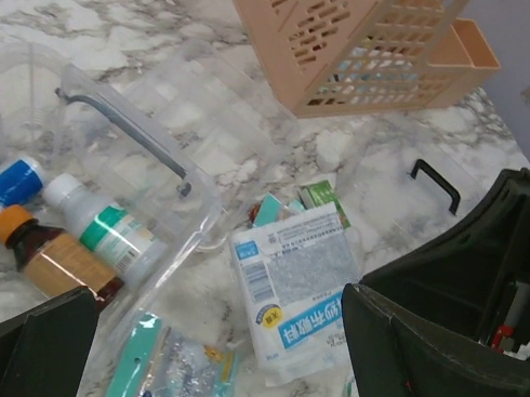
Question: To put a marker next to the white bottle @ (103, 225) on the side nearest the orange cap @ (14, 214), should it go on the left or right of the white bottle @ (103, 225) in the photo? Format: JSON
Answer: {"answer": "left"}

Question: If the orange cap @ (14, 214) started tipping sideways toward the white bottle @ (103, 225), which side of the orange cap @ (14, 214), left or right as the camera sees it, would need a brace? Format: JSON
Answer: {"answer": "right"}

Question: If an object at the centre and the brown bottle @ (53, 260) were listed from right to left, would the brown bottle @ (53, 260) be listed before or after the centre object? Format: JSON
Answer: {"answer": "after"}

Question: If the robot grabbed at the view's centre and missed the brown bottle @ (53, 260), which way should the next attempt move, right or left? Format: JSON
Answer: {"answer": "left"}

